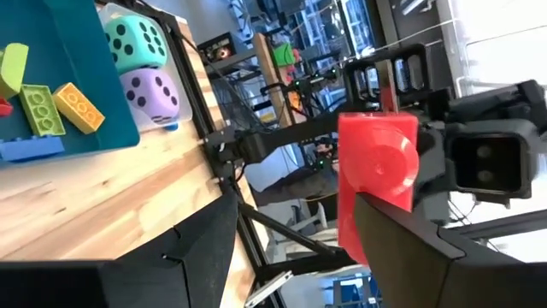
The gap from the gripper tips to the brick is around 31 millimetres.
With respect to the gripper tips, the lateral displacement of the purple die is 214 millimetres to the left.
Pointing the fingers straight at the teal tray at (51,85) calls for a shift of 318 millimetres to the left and 18 millimetres up.
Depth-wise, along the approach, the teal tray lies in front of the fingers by 288 millimetres.
